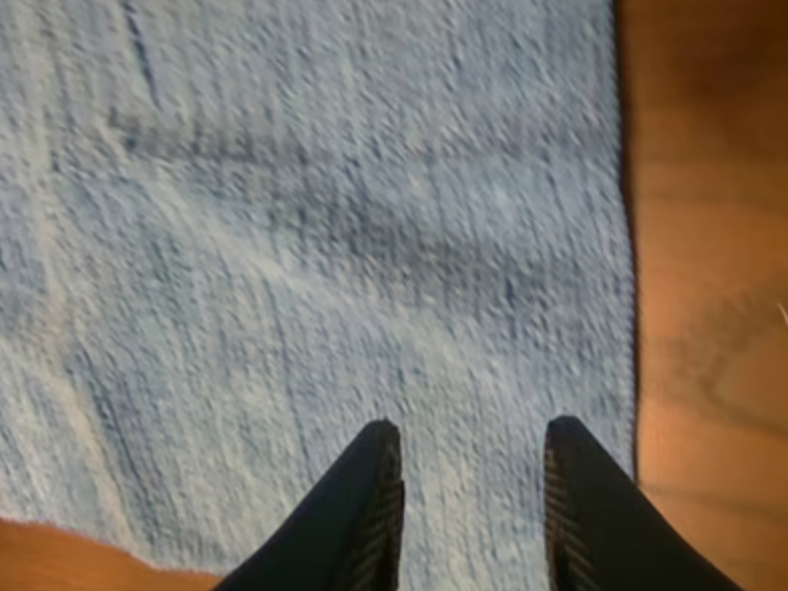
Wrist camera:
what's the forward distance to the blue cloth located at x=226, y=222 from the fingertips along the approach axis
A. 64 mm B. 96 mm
B.
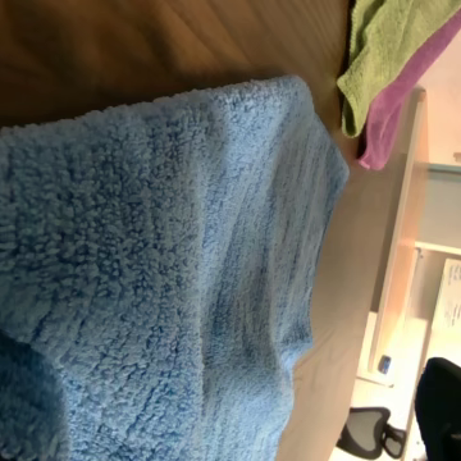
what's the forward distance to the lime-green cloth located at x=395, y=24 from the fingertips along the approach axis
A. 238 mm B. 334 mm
B.
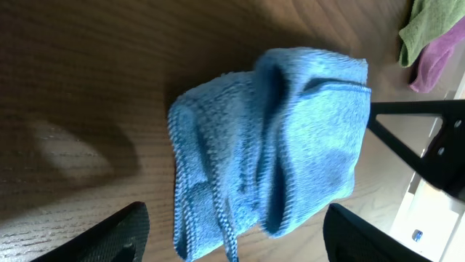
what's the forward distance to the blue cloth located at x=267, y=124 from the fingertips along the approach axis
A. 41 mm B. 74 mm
A.
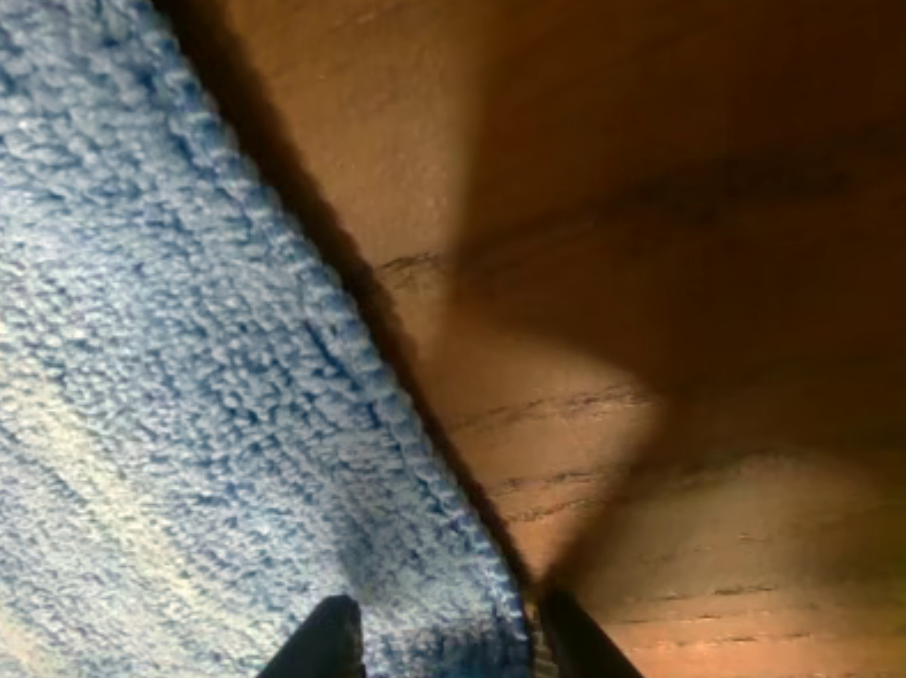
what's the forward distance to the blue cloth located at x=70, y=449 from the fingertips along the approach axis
10 mm
